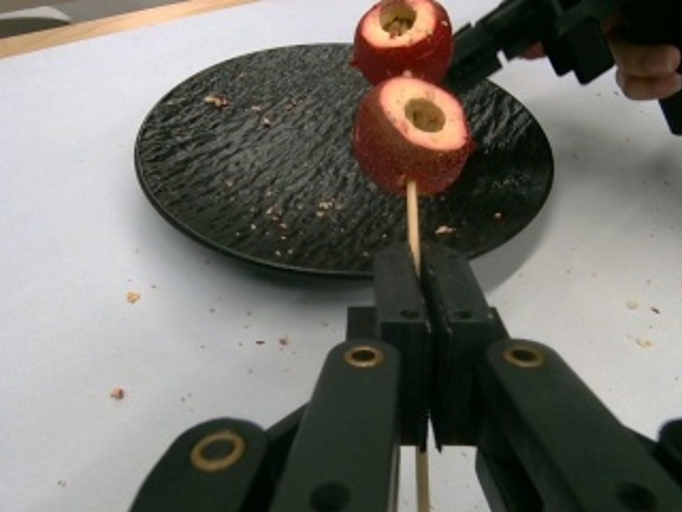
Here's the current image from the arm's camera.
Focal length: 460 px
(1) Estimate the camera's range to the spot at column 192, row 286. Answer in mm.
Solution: 195 mm
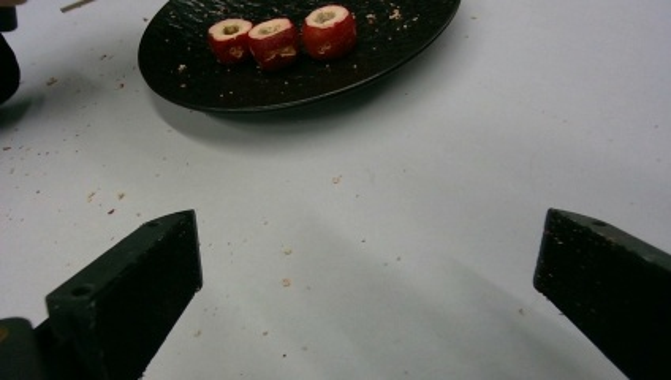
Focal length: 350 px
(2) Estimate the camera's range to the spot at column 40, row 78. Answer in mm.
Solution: 273 mm
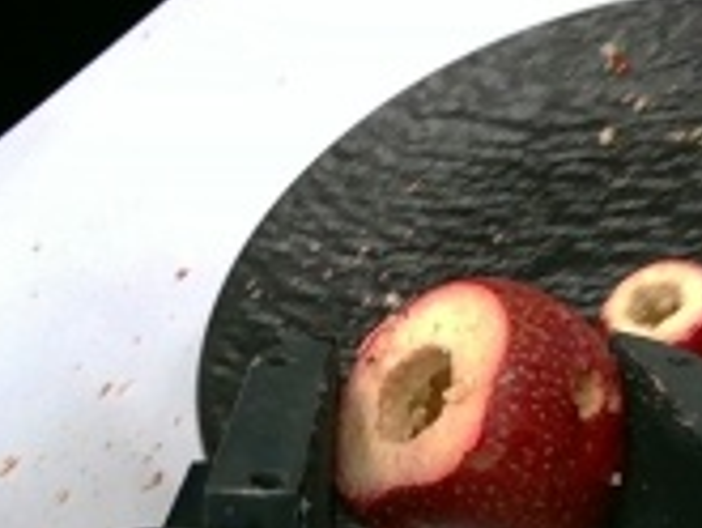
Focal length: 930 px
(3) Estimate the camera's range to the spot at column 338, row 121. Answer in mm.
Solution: 378 mm
